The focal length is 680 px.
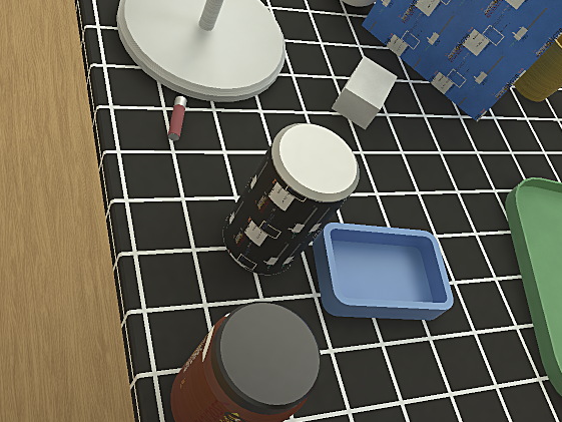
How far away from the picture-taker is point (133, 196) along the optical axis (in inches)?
21.26

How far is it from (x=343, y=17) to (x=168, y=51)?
239 mm

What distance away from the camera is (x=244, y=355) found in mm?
387

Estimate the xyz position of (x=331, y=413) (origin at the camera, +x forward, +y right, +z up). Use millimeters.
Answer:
(507, 37, -150)

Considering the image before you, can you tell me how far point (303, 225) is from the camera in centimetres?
47.9

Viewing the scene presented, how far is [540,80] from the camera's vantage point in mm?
780

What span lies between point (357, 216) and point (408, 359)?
135 millimetres

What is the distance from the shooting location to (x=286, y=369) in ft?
1.286

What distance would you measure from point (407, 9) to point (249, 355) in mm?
470

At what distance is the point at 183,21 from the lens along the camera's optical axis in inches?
25.17

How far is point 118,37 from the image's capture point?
0.623m

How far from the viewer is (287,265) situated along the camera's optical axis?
53.9 cm

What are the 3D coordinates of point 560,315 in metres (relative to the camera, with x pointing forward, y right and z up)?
(0.640, 0.258, -0.096)
